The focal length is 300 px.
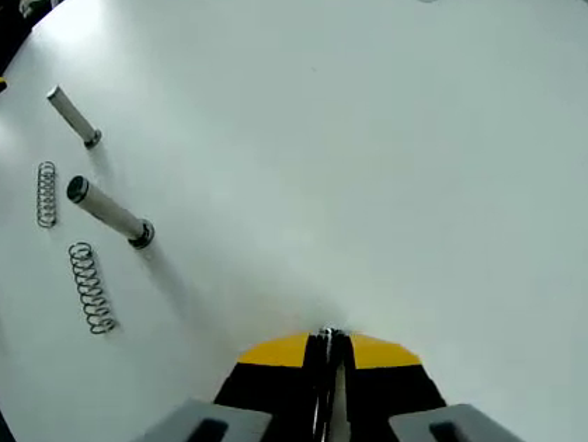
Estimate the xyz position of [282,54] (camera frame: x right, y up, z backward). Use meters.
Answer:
(-0.011, 0.122, -0.194)

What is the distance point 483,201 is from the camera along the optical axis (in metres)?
0.14

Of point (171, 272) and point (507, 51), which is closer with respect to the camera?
point (171, 272)

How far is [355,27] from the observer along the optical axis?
0.20m

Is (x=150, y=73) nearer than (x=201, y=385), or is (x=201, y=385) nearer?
(x=201, y=385)

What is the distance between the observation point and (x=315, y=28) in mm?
204

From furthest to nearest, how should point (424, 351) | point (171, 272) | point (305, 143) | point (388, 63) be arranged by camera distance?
point (388, 63) → point (305, 143) → point (171, 272) → point (424, 351)

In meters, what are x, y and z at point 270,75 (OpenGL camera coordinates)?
(-0.018, 0.099, -0.186)

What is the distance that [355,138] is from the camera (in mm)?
161

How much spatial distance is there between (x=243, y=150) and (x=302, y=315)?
0.10m

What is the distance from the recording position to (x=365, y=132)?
16.2 centimetres

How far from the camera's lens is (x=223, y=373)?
12.2cm

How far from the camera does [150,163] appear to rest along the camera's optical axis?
0.17m

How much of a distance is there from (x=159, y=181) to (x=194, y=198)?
2.8 centimetres

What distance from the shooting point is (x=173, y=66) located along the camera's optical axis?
0.663 ft

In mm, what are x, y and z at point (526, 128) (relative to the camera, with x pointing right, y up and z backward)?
(164, 64, -155)

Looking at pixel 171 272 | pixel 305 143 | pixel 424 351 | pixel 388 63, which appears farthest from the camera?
pixel 388 63

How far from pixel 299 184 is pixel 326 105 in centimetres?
5.7

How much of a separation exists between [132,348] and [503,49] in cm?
36.0

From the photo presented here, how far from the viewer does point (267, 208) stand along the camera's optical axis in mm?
150

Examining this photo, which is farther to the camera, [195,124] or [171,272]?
[195,124]

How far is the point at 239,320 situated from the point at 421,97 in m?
0.17

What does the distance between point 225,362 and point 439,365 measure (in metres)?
0.10
